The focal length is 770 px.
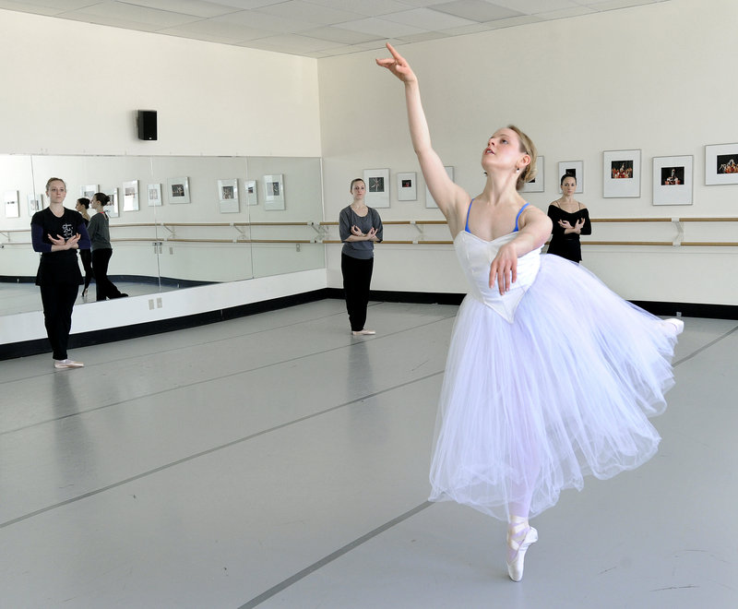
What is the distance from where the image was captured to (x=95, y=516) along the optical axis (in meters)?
3.68

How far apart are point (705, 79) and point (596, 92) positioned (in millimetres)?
1161

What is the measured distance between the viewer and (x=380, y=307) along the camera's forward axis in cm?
1027

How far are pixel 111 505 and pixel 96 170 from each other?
525cm

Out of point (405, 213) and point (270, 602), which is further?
point (405, 213)

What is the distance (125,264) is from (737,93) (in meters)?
6.69

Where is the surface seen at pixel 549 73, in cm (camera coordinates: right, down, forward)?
(211, -271, 902)

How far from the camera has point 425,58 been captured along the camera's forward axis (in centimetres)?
1000

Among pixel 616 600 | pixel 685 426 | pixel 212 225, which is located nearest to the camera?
pixel 616 600

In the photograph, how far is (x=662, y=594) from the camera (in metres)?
2.75

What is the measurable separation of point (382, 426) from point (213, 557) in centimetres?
193

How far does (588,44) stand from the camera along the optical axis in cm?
869

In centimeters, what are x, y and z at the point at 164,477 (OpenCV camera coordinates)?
(-110, 93, 416)

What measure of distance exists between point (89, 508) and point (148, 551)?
0.66 m

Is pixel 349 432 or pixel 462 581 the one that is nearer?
pixel 462 581

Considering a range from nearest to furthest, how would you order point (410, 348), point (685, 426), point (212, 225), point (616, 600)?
point (616, 600)
point (685, 426)
point (410, 348)
point (212, 225)

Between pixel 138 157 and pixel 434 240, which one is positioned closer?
pixel 138 157

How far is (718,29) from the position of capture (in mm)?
7879

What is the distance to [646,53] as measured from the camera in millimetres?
8328

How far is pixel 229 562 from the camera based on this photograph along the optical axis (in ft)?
10.3

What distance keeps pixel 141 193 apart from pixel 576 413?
680cm

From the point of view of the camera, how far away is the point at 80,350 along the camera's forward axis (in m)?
8.02

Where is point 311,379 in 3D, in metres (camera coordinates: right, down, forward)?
(-0.47, 0.62, 6.32)
